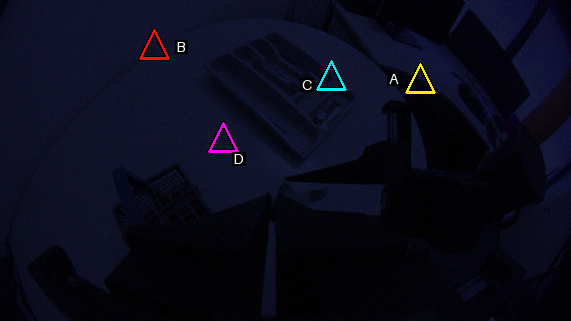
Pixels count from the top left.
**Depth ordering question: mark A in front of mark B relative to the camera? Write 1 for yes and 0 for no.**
0

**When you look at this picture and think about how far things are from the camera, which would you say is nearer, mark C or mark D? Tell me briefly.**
Mark D is closest.

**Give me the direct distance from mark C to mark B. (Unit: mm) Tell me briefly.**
Approximately 606 mm.

